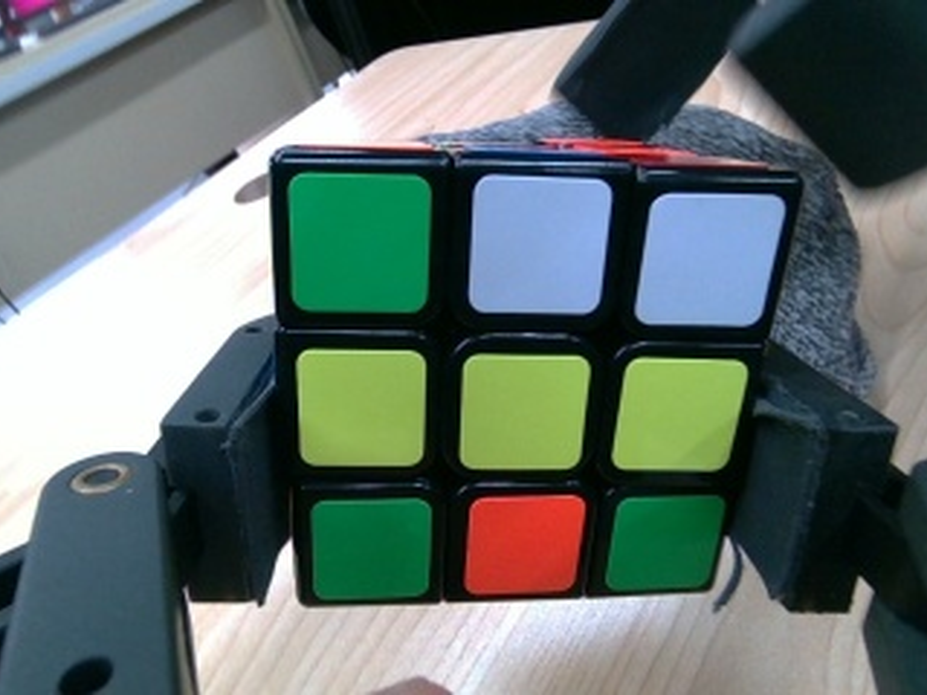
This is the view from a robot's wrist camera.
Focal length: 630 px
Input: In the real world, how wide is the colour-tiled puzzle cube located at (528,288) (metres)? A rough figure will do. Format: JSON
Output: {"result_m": 0.06}
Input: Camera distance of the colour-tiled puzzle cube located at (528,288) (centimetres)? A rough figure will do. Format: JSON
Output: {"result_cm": 8}
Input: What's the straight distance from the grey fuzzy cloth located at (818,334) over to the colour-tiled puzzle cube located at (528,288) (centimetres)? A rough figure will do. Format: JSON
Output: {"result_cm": 12}
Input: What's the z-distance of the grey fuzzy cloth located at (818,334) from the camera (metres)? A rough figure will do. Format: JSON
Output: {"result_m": 0.16}
